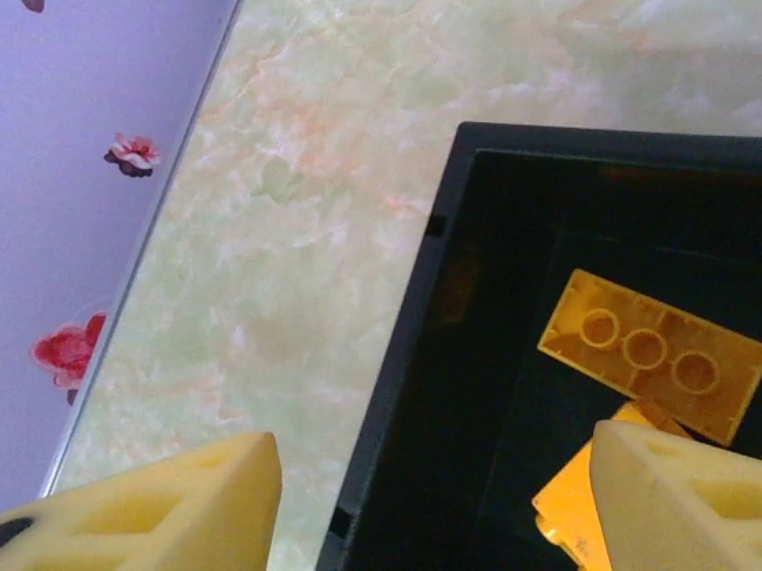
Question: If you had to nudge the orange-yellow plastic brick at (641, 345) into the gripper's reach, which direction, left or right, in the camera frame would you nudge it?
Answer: left

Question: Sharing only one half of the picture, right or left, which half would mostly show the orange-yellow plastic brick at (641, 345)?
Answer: right

